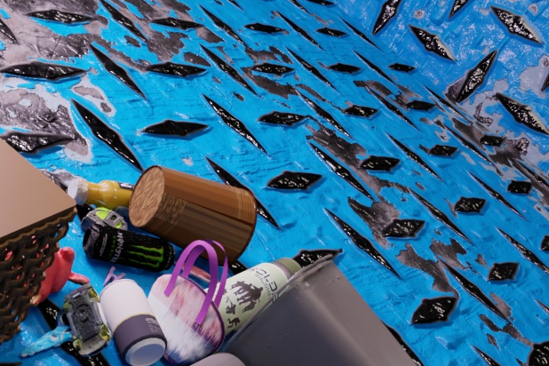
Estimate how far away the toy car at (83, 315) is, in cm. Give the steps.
Opposite edges: (75, 288), (95, 352)
True size ≈ 8.8 cm
Size in the image = √((95 - 75)² + (352 - 288)²) = 67 px
Focal length ≈ 820 px
Depth = focal length × true size / size in the image = 820 × 8.8 / 67 = 107.7 cm
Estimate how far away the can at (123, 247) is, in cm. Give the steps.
Opposite edges: (83, 238), (174, 259)
True size ≈ 14.2 cm
Size in the image = √((174 - 83)² + (259 - 238)²) = 93 px
Depth = focal length × true size / size in the image = 820 × 14.2 / 93 = 125.2 cm
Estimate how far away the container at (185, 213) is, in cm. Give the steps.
Opposite edges: (131, 195), (254, 232)
True size ≈ 20.3 cm
Size in the image = √((254 - 131)² + (232 - 195)²) = 128 px
Depth = focal length × true size / size in the image = 820 × 20.3 / 128 = 130.0 cm
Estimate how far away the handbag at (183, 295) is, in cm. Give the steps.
Opposite edges: (193, 241), (184, 365)
True size ≈ 17.1 cm
Size in the image = √((193 - 184)² + (365 - 241)²) = 124 px
Depth = focal length × true size / size in the image = 820 × 17.1 / 124 = 113.1 cm
